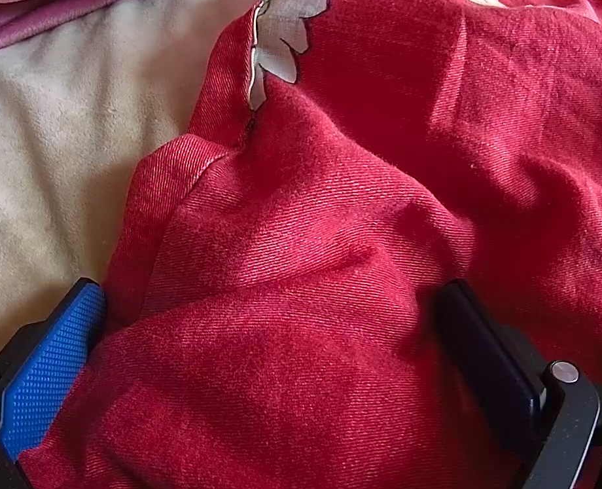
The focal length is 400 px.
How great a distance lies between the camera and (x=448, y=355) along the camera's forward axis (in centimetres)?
8.9

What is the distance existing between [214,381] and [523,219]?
89mm

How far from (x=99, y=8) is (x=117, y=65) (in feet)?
0.19

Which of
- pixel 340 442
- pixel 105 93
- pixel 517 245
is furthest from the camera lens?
pixel 105 93

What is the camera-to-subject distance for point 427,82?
4.08 inches

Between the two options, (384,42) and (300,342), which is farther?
(384,42)

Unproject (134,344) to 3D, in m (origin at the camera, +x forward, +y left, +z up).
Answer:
(0.078, 0.034, -0.022)

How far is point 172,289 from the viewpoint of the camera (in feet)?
0.27

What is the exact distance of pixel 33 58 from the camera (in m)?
0.14

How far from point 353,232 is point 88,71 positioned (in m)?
0.13

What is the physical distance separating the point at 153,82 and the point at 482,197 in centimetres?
12.1

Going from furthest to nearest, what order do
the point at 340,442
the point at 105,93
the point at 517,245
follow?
1. the point at 105,93
2. the point at 517,245
3. the point at 340,442

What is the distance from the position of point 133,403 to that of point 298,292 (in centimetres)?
4.1

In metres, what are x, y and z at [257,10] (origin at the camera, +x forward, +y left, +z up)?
(0.113, 0.013, 0.074)

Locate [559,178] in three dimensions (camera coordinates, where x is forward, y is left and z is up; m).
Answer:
(0.099, -0.076, 0.016)

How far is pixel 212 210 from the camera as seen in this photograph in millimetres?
90

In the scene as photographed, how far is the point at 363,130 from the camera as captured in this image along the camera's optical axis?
110 millimetres

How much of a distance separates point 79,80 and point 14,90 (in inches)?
1.35

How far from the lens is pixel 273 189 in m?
0.09

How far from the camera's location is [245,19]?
11.5 centimetres

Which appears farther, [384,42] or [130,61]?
[130,61]

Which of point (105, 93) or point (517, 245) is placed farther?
point (105, 93)

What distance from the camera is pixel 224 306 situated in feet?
0.26
